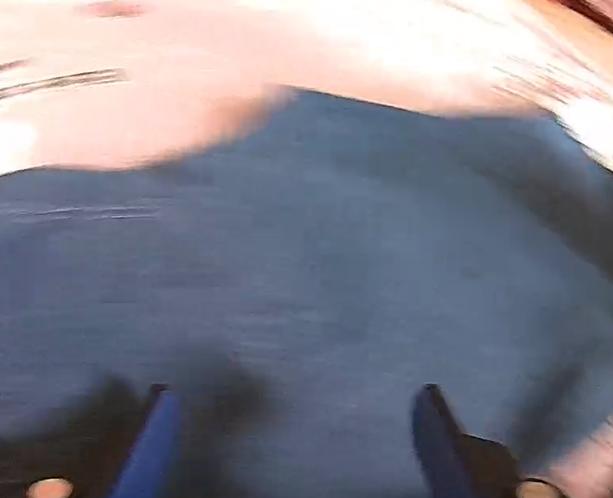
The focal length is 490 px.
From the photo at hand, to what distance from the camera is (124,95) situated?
0.29 m

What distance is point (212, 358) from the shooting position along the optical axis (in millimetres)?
157

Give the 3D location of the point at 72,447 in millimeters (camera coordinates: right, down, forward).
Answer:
(-65, 54, 118)

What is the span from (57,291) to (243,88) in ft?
0.71

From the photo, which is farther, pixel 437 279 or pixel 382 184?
pixel 382 184

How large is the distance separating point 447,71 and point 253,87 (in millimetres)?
204

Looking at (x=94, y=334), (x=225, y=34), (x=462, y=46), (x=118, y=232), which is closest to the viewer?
(x=94, y=334)

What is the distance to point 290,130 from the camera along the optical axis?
261 millimetres

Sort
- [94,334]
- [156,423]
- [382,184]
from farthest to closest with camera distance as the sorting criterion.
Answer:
[382,184] → [94,334] → [156,423]

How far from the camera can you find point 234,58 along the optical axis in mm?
356

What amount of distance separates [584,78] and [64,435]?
2.146 feet

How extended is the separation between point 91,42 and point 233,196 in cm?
23.3

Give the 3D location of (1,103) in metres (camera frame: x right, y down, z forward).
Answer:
(-0.191, -0.095, 0.260)

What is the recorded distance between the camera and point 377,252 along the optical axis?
0.678ft

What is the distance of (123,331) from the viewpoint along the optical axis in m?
0.15

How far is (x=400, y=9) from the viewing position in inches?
21.03

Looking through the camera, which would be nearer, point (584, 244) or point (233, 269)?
point (233, 269)

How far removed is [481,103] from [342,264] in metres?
0.27

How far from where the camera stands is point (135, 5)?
0.41 m

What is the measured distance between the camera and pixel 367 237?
8.30 inches

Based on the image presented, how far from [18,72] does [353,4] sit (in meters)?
0.37

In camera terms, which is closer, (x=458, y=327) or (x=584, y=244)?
(x=458, y=327)

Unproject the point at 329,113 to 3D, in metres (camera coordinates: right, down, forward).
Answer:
(0.014, -0.080, 0.284)
